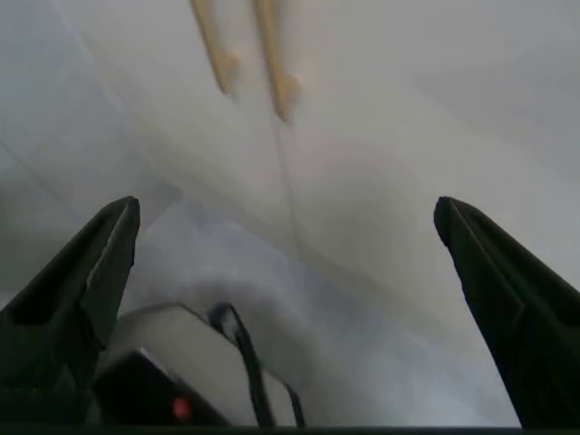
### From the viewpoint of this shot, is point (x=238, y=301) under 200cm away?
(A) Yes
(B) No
A

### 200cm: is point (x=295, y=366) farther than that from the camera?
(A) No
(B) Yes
A

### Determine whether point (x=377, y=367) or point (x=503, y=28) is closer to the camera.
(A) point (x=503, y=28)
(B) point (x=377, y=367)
A

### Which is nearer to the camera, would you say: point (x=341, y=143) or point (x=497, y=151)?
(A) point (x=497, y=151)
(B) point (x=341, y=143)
A

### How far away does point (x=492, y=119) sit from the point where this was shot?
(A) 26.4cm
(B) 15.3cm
A

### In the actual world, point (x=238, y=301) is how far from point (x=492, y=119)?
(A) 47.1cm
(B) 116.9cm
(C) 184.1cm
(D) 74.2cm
D

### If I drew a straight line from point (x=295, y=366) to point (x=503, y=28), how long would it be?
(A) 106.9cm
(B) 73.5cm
B

